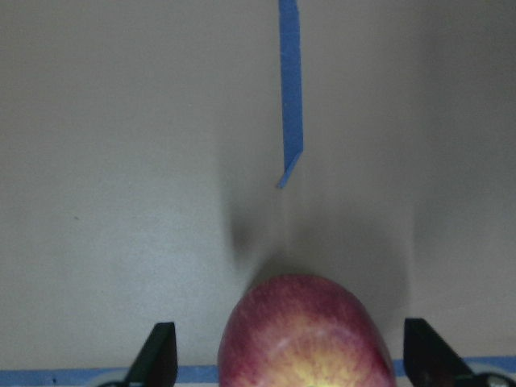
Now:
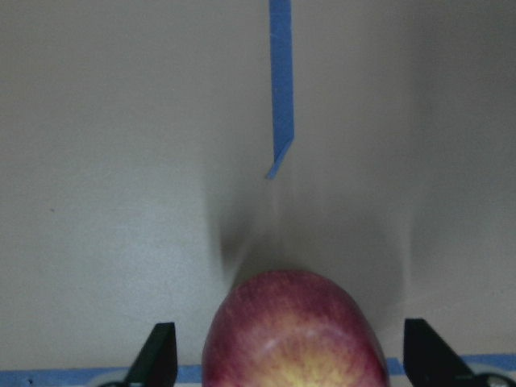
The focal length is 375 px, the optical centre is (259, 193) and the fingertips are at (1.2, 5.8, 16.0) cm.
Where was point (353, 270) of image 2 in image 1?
[360, 274]
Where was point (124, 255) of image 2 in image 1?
[143, 260]
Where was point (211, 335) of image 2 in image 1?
[227, 335]
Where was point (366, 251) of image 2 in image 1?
[372, 256]
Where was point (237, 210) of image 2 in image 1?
[250, 217]
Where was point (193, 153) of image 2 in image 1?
[207, 164]
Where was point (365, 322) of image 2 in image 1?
[372, 324]
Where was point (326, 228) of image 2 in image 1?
[334, 234]
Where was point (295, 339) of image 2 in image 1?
[306, 338]
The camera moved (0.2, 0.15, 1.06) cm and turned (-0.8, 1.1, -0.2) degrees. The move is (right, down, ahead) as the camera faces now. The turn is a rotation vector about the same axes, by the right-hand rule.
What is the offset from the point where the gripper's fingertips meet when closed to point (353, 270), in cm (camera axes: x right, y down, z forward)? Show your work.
In image 1: (360, 274)
Lens distortion: small
Corrected for the turn = (360, 274) rotated by (0.8, -1.1, 0.2) degrees = (352, 268)
Disparity in y = 268 − 270 = -2 px, too small to triangulate
Depth by eye ≈ 18.4 cm
Right of the camera = (x − centre x) × depth / focal length = (353 − 259) × 18.4 / 375 = 4.6 cm
Down from the camera = (y − centre y) × depth / focal length = (270 − 193) × 18.4 / 375 = 3.8 cm
From the fingertips = (right, down, depth) − fingertips = (4.6, 3.8, 18.4) − (1.2, 5.8, 16.0) = (3.4, -2.0, 2.4) cm
Between the fingers? no
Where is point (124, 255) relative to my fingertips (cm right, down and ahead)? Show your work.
In image 1: (143, 260)
Lens distortion: small
Corrected for the turn = (143, 260) rotated by (0.8, -1.1, 0.2) degrees = (135, 255)
Disparity in x = 135 − 124 = 11 px
Pixels from centre = 135 − 259 = -124 px
Depth = (focal length × move right − pixels from centre × move ahead) / disparity = (375 × 0.2 − (-124) × 1.06) / 11 = (75 − (-131.44)) / 11 = 206.44 / 11 = 18.8 cm
Right of the camera = (x − centre x) × depth / focal length = (124 − 259) × 18.8 / 375 = -6.8 cm
Down from the camera = (y − centre y) × depth / focal length = (255 − 193) × 18.8 / 375 = 3.1 cm
From the fingertips = (right, down, depth) − fingertips = (-6.8, 3.1, 18.8) − (1.2, 5.8, 16.0) = (-8.0, -2.7, 2.8) cm
Between the fingers? no
